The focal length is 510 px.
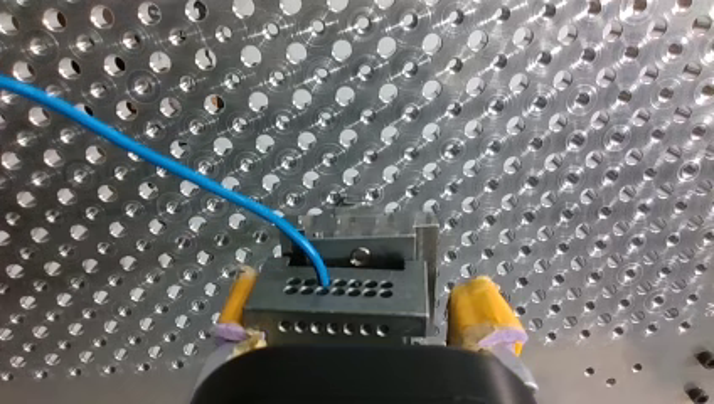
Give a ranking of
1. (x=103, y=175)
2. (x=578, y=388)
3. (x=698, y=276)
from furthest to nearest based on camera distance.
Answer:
1. (x=578, y=388)
2. (x=698, y=276)
3. (x=103, y=175)

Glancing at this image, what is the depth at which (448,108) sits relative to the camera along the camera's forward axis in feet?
0.781

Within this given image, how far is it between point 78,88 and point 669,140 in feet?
0.915

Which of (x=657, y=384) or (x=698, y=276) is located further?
(x=657, y=384)

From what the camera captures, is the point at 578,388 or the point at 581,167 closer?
the point at 581,167

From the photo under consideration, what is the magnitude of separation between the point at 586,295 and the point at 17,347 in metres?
0.325

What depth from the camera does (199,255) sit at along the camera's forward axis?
265 millimetres

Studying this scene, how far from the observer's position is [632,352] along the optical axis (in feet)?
1.027

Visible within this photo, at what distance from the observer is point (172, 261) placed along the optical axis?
0.266 metres

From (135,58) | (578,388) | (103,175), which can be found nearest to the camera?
(135,58)

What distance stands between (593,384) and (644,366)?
33mm

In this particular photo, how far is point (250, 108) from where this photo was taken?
9.21 inches

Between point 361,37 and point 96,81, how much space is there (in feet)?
0.389

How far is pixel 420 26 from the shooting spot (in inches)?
8.73

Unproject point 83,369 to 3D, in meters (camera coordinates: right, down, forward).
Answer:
(-0.160, 0.089, 0.296)

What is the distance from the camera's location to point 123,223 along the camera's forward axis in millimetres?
256

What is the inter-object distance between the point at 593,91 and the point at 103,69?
0.731ft

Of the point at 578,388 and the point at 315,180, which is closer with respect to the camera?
the point at 315,180

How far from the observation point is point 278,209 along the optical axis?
25.7cm

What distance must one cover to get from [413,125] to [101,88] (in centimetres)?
14.2

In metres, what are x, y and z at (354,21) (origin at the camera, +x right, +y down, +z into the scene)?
(-0.002, -0.084, 0.220)

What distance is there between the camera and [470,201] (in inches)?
10.22

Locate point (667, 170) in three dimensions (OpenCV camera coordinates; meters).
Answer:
(0.157, -0.023, 0.259)
